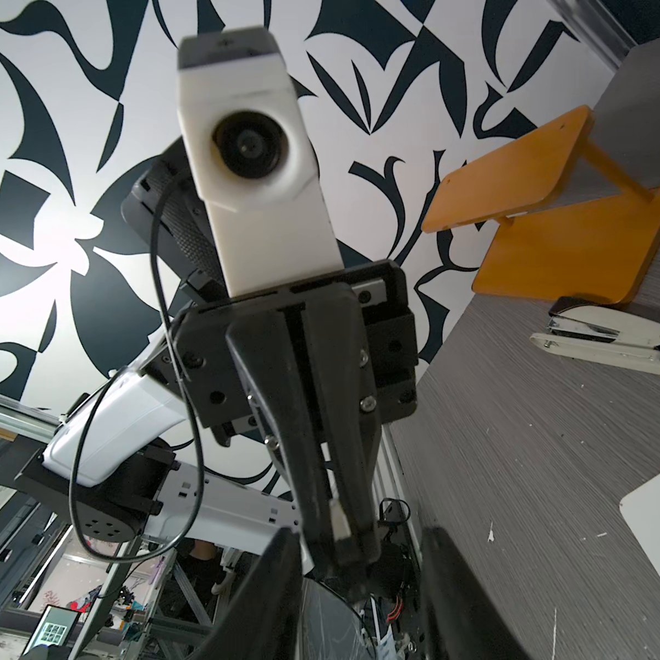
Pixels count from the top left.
Query: How far must the arm move sideways so the gripper is aligned with the receiver seen at x=341, y=520 in meters?
Result: left by 0.007 m
